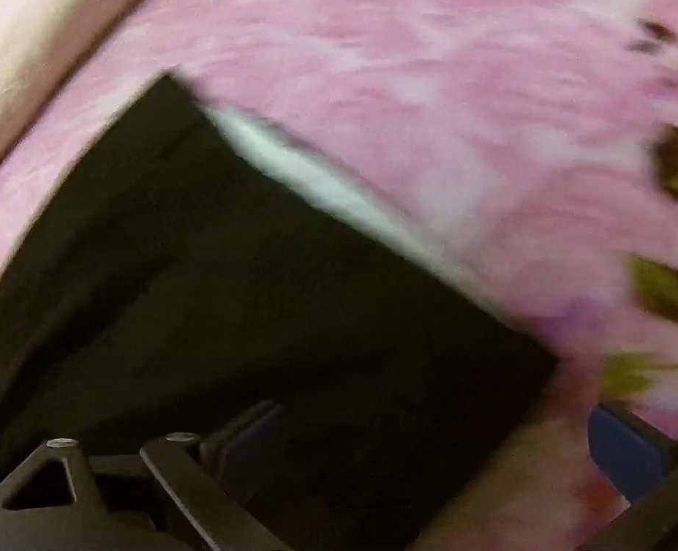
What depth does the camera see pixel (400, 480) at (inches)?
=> 8.7
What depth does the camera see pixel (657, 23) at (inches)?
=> 10.1
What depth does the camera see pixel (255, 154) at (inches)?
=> 13.5
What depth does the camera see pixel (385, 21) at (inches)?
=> 14.1
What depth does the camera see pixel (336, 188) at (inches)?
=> 11.9
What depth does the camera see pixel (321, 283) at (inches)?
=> 11.0
